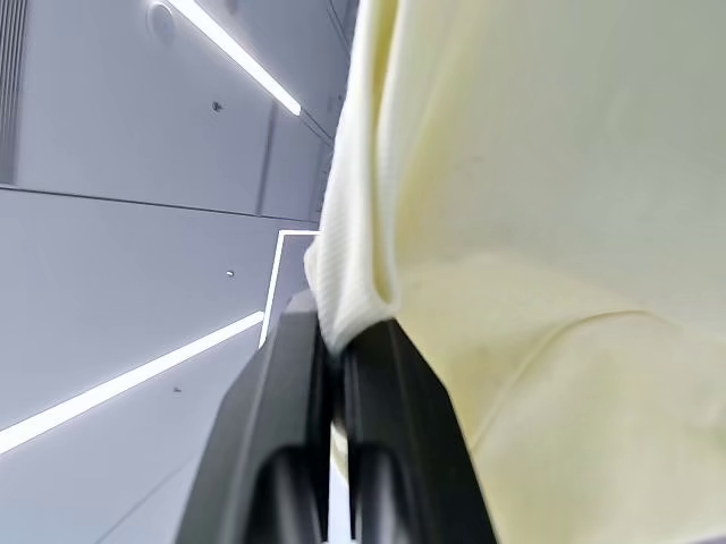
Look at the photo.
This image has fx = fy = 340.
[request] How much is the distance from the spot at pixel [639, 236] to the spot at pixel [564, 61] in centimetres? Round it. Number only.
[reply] 9
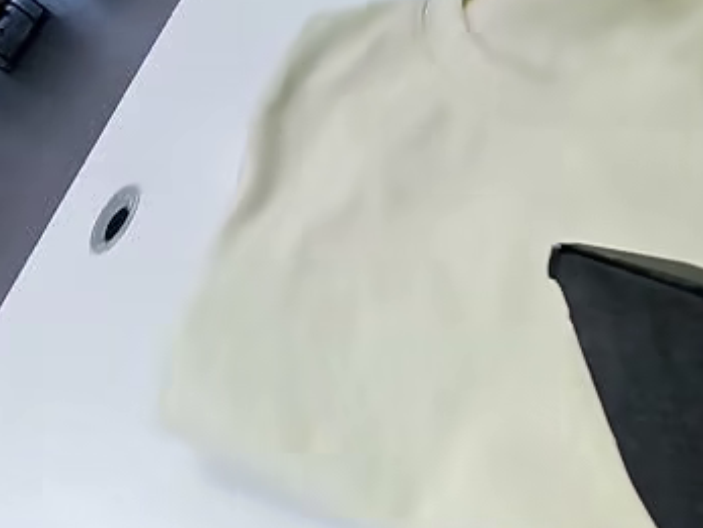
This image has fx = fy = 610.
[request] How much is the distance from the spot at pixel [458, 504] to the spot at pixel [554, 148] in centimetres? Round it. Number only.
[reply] 13
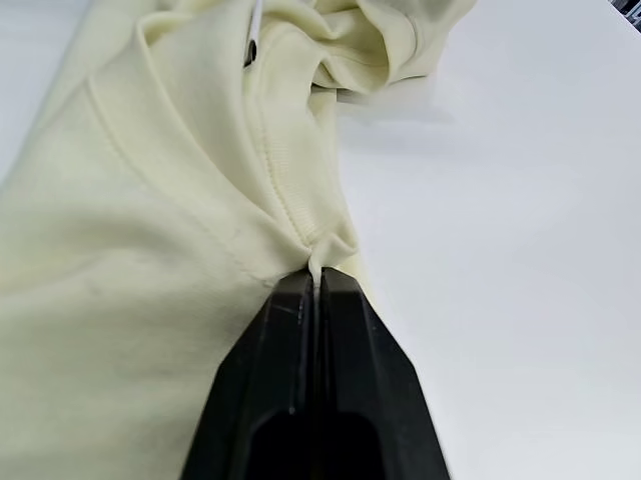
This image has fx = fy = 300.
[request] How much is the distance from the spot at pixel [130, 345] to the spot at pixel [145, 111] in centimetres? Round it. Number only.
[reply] 8
